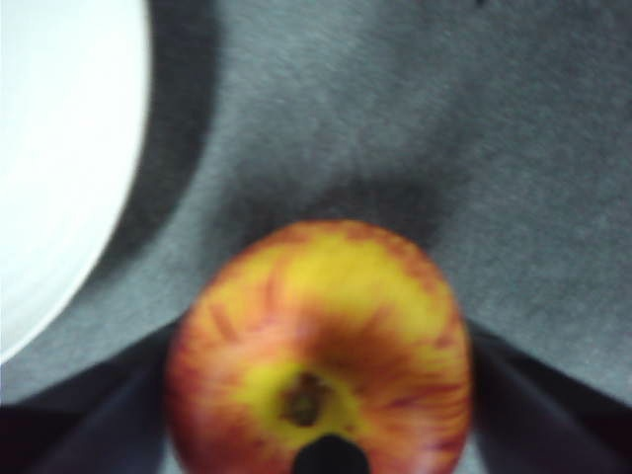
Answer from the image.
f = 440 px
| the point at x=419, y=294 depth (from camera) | 9 cm |
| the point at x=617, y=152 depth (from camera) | 14 cm |
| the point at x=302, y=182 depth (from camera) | 14 cm |
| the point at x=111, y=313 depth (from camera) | 15 cm |
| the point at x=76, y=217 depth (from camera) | 12 cm |
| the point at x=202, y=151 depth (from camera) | 14 cm |
